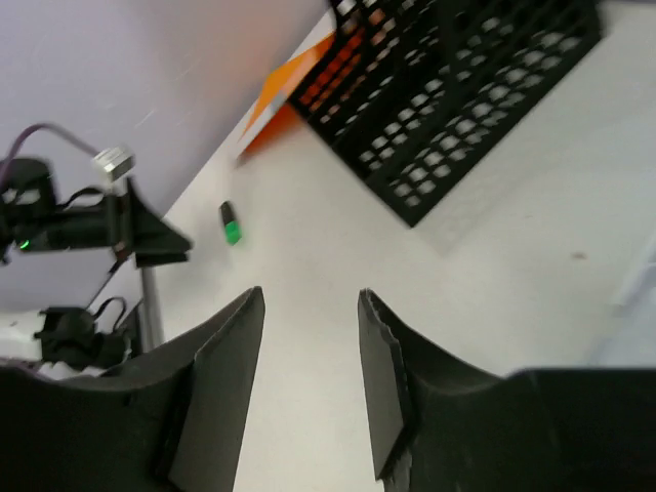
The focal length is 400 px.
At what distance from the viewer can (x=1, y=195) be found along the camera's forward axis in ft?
1.491

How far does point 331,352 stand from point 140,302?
0.486 meters

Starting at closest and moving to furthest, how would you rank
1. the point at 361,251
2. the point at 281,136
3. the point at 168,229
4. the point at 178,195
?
the point at 361,251 < the point at 168,229 < the point at 281,136 < the point at 178,195

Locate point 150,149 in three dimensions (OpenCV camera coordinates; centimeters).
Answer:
(-37.7, -21.8, 84.5)

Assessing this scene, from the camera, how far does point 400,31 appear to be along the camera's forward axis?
0.522m

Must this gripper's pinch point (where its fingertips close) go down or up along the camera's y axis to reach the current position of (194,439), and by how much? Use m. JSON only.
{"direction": "down", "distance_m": 0.017}

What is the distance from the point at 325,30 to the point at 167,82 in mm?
324

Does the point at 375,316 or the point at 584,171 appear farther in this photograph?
the point at 584,171

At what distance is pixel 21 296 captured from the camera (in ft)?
3.020

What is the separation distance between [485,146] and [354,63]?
236mm

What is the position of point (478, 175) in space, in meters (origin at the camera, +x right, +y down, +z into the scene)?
(0.143, -0.073, 0.383)

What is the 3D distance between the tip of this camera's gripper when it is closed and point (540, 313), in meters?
0.224

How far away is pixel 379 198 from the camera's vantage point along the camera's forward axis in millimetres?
386

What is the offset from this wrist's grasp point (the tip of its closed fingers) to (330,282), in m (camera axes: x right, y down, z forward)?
(0.009, 0.017, 0.304)

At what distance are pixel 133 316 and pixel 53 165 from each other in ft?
1.179

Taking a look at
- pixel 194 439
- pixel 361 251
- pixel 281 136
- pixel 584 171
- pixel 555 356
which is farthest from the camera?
pixel 281 136

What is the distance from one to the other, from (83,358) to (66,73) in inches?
19.80

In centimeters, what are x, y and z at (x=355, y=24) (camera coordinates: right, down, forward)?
(3.4, -28.8, 50.3)

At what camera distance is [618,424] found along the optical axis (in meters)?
0.031

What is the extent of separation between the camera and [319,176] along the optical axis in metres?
0.546

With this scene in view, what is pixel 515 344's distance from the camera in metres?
0.301

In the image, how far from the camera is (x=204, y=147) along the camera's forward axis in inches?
34.91

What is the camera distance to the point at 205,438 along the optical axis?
0.257 ft

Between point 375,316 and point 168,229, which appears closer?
point 375,316

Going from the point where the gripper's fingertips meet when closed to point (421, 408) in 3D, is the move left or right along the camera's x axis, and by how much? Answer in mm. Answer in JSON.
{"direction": "right", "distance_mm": 18}

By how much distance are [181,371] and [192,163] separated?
2.945 feet
